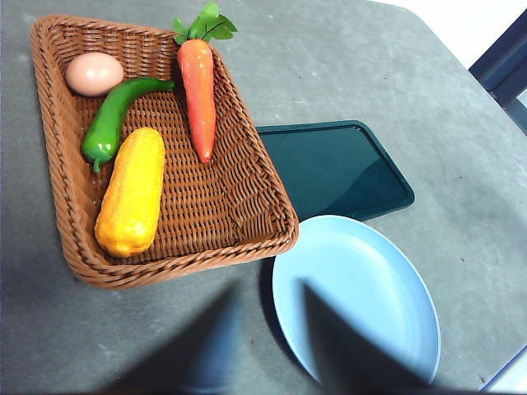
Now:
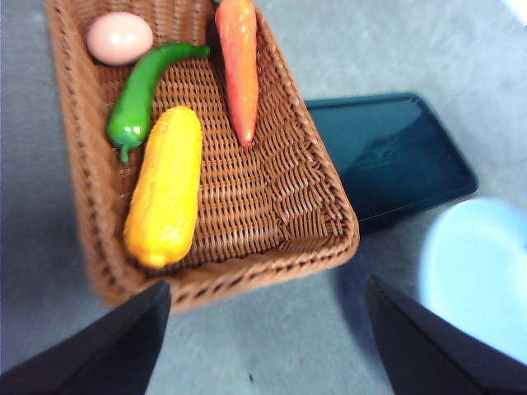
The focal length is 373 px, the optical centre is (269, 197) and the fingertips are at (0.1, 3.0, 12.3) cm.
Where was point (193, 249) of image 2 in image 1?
[157, 246]
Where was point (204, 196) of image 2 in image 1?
[167, 203]
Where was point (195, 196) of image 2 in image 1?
[158, 199]
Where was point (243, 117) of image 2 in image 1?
[202, 138]
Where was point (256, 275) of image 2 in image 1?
[207, 258]
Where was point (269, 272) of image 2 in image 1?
[219, 257]
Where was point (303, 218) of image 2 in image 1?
[254, 220]
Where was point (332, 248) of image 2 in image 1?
[274, 239]
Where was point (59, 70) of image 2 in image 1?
[42, 97]
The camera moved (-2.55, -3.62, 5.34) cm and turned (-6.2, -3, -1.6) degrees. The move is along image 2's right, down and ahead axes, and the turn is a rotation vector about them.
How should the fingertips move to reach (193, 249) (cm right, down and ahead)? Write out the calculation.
Same point in image 1: (157, 246)
Lens distortion: small
Without the rotation = (157, 246) rotated by (6.2, 3, 1.6) degrees = (178, 202)
Shift in y = 202 - 249 = -47 px
Pixels from centre = 202 - 197 = 5 px
Depth = (focal length · move down - pixels from centre · move ahead) / shift = (373 · (-3.62) - 5 · 5.34) / (-47) = (-1350.26 - 26.7) / (-47) = -1376.96 / (-47) = 29.3 cm
Right of the camera = (x - centre x) · depth / focal length = (193 - 269) · 29.3 / 373 = -6.0 cm
Down from the camera = (y - centre y) · depth / focal length = (249 - 197) · 29.3 / 373 = 4.1 cm
From the fingertips = (right, down, depth) - fingertips = (-6.0, 4.1, 29.3) - (0.1, 3.0, 12.3) = (-6.1, 1.1, 17.0) cm
Between the fingers? no
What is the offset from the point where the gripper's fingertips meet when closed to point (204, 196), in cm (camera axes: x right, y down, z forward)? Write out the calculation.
Same point in image 1: (167, 203)
Lens distortion: small
Without the rotation = (167, 203) rotated by (6.2, 3, 1.6) degrees = (188, 160)
Shift in y = 160 - 196 = -36 px
Pixels from centre = 160 - 197 = -37 px
Depth = (focal length · move down - pixels from centre · move ahead) / shift = (373 · (-3.62) - (-37) · 5.34) / (-36) = (-1350.26 - (-197.58)) / (-36) = -1152.68 / (-36) = 32.0 cm
Right of the camera = (x - centre x) · depth / focal length = (204 - 269) · 32.0 / 373 = -5.6 cm
Down from the camera = (y - centre y) · depth / focal length = (196 - 197) · 32.0 / 373 = -0.1 cm
From the fingertips = (right, down, depth) - fingertips = (-5.6, -0.1, 32.0) - (0.1, 3.0, 12.3) = (-5.7, -3.1, 19.7) cm
Between the fingers? no
